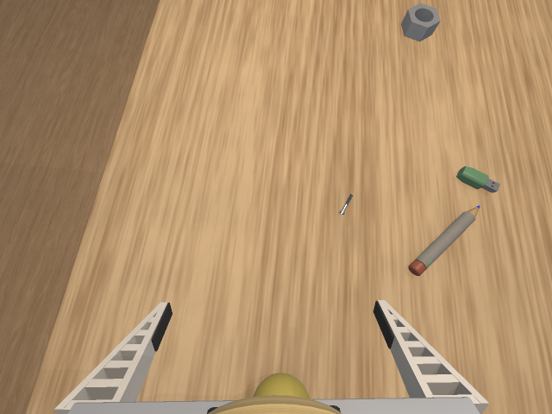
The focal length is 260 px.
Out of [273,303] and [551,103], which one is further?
[551,103]

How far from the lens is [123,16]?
4.075ft

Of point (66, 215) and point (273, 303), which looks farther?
point (66, 215)

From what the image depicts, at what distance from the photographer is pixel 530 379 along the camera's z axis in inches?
7.71

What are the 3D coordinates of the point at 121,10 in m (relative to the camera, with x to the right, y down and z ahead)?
(-0.745, -0.944, 1.254)

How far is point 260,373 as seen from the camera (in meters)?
0.20

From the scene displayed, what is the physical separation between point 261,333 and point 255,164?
14.6 centimetres

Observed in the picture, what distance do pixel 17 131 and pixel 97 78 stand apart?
376 mm

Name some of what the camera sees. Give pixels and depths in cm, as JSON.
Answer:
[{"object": "pen", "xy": [443, 241], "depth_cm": 21.6}, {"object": "ball", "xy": [281, 386], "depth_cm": 16.6}, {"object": "nut", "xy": [417, 27], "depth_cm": 28.3}, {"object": "plug", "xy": [477, 179], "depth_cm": 23.2}, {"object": "bolt", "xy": [346, 204], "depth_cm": 23.2}]

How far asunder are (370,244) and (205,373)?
0.545ft

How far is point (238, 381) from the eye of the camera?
0.19 m

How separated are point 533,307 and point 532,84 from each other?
0.23 m

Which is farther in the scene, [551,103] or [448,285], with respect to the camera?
[551,103]

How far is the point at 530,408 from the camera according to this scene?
0.19 metres

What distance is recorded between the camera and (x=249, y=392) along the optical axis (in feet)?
0.63

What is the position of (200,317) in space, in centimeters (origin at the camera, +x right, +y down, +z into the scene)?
(-6.0, 8.8, 20.7)

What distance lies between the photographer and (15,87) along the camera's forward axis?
1.11m

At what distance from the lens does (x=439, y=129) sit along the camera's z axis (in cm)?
26.1
